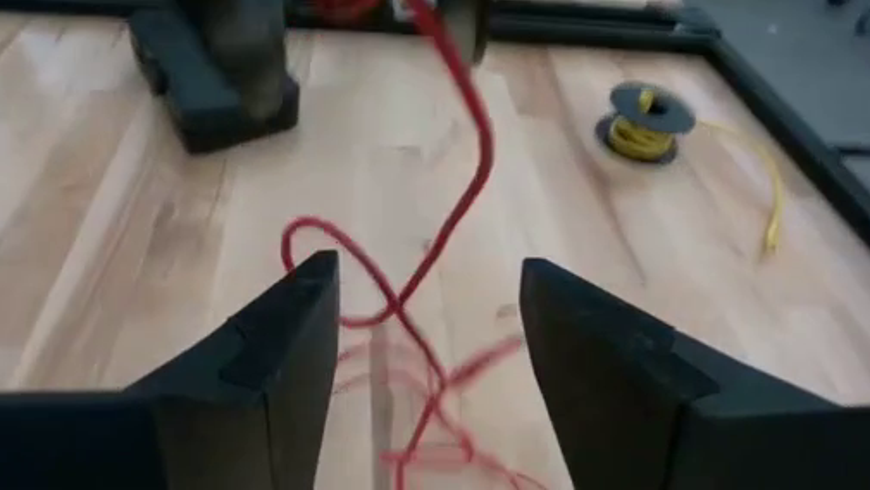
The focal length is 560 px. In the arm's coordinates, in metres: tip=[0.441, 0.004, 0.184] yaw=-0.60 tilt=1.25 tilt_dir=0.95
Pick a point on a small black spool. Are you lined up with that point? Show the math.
Small black spool: pixel (667, 118)
Going straight down, the gripper lands at: (435, 277)
Offset right in the image ≈ 0.222 m
Offset up in the image ≈ 0.299 m
Image right, in the arm's axes = (cos(yaw), sin(yaw)) = (cos(-0.60), sin(-0.60)) = (0.825, -0.565)
Image up, in the arm's axes = (-sin(yaw), cos(yaw)) = (0.565, 0.825)
Move = offset right · image right + offset up · image up = 0.222 · (0.825, -0.565) + 0.299 · (0.565, 0.825) = (0.352, 0.121) m
Target = tip + move = (0.441, 0.004) + (0.352, 0.121) = (0.793, 0.125) m
Distance to move = √(0.352² + 0.121²) = 0.372 m
Lined up (within 0.02 m)? 0.372 ≥ 0.02, so no
